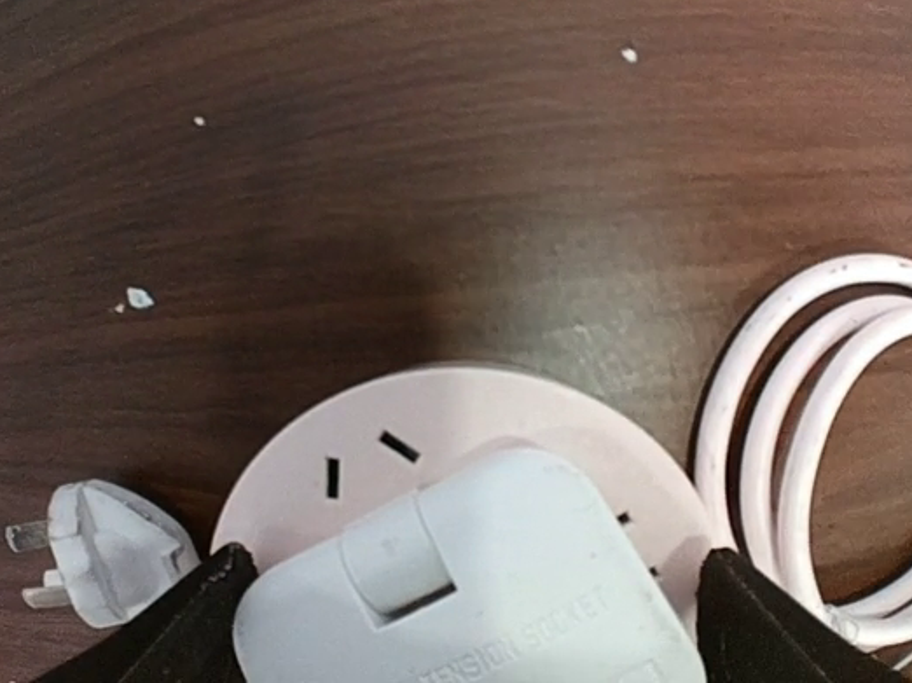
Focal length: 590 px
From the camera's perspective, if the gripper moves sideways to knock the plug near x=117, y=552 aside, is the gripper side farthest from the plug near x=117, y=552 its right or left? Right.
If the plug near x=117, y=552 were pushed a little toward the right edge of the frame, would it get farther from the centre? No.
